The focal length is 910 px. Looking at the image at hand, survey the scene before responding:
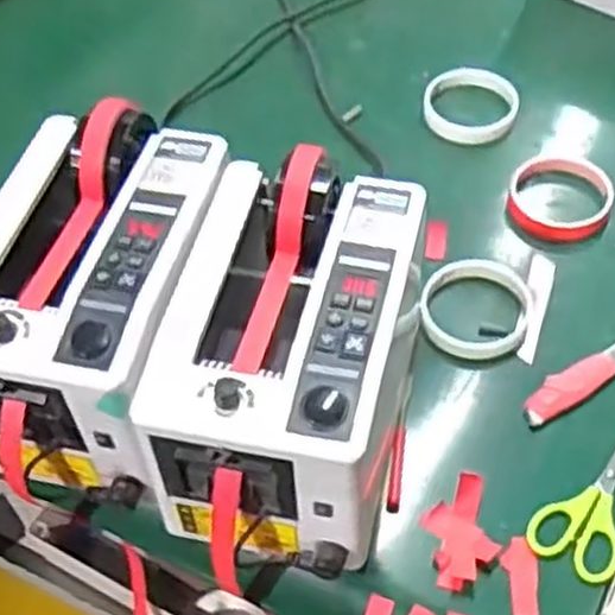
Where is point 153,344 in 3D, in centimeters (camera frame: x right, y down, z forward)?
(-8.7, 2.3, 51.9)

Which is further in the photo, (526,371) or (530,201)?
(530,201)

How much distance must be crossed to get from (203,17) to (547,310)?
476mm

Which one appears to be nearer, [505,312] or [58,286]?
[58,286]

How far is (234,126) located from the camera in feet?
2.73

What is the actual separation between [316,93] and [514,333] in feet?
1.05

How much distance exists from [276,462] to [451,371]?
0.22m

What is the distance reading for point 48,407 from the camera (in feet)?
1.78

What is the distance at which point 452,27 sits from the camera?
3.071ft

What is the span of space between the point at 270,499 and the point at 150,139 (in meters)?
0.26

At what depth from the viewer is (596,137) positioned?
821 mm

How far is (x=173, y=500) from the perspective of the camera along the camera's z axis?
552mm

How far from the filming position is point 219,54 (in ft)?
2.98

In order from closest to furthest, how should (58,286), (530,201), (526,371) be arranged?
(58,286)
(526,371)
(530,201)

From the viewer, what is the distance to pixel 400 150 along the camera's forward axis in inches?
32.58

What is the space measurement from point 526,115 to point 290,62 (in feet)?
0.76

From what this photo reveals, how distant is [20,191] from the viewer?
1.973 ft

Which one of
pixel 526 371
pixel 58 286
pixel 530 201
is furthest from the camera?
pixel 530 201

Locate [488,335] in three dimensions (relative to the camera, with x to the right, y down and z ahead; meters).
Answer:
(0.138, 0.023, 0.692)

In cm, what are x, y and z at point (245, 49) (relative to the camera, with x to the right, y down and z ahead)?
(-6.0, -24.7, 91.5)

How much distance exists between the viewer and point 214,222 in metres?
0.58

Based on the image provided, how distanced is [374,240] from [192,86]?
37.9 cm
